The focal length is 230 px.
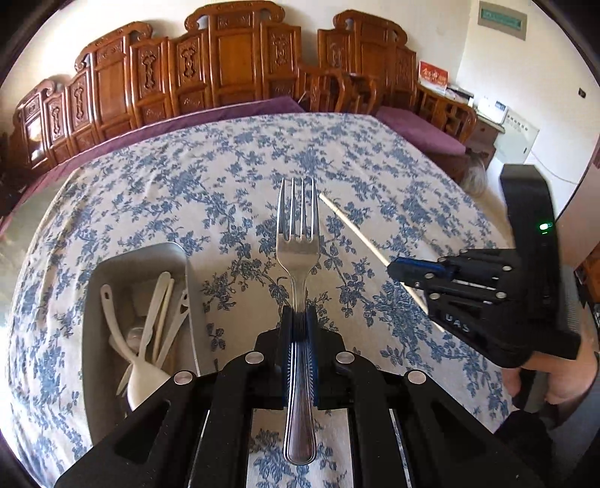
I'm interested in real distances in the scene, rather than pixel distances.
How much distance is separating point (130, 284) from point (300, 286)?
0.216 metres

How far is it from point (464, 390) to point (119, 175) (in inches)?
27.12

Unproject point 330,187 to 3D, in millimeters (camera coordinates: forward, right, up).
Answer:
(355, 48, 108)

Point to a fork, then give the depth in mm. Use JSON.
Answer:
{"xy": [298, 263], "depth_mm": 143}

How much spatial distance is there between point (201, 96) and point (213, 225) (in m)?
1.067

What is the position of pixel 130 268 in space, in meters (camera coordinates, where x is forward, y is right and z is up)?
(0.202, -0.184, -0.015)

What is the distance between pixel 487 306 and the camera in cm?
10.6

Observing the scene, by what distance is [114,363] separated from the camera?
16.1 cm

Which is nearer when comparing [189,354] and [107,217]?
[189,354]

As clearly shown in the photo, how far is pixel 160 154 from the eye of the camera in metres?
0.418

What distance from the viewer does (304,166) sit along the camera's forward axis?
0.389 meters

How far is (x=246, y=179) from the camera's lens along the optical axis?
35.6cm

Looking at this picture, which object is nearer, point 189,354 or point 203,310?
point 189,354

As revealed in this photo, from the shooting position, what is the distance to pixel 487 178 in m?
1.271

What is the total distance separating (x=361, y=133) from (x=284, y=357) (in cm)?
58.7

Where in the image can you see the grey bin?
(195, 300)

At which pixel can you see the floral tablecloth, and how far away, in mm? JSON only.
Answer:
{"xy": [225, 180], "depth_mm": 352}

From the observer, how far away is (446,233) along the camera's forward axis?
0.313m

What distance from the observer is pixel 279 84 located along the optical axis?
0.980m

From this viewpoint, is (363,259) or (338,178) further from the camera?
(338,178)
